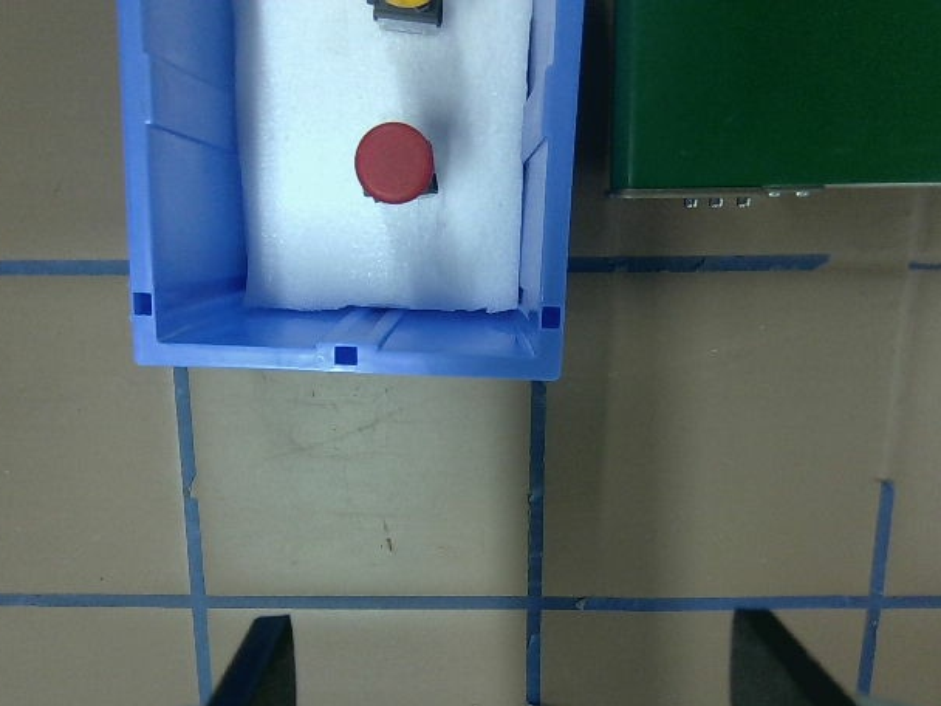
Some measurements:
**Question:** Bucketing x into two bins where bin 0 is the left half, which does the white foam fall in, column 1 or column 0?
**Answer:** Column 0.

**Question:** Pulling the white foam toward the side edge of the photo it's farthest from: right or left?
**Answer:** Right.

